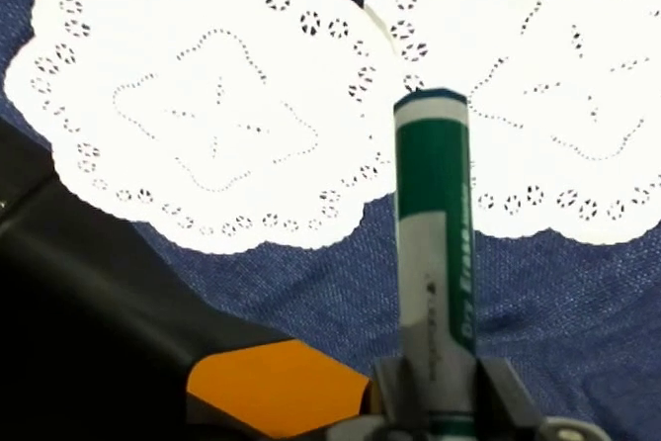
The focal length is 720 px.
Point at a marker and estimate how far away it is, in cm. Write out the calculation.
Location: (432, 114)
Opposite edges: (399, 296), (472, 293)
Size in pixels = √((472 - 399)² + (296 - 293)²) = 73 px
Actual size ≈ 1.7 cm
Depth = focal length · actual size / size in pixels = 720 · 1.7 / 73 = 16.8 cm
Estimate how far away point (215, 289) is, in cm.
56.9
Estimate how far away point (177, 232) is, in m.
0.533
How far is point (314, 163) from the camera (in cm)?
46.7
